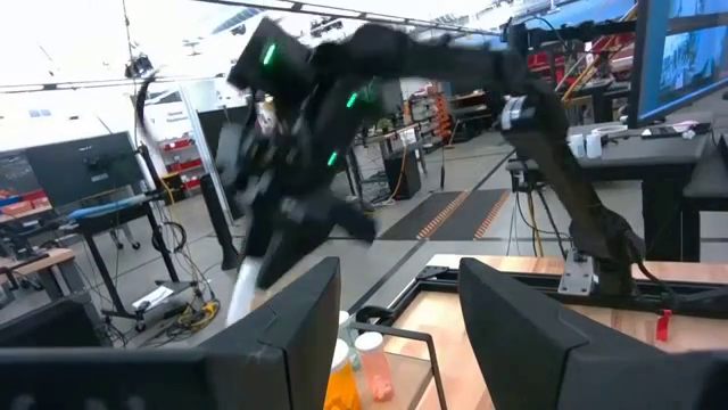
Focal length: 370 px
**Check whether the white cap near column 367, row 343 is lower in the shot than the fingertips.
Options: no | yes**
yes

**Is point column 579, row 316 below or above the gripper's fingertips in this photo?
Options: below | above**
below

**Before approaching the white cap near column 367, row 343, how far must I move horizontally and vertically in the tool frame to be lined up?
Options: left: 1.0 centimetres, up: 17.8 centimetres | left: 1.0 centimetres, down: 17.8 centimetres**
left: 1.0 centimetres, down: 17.8 centimetres

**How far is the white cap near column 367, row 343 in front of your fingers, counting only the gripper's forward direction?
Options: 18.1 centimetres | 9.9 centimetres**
18.1 centimetres

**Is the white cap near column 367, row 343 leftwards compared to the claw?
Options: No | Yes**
Yes

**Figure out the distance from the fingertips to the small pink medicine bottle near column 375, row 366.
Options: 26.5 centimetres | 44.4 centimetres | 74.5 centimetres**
26.5 centimetres

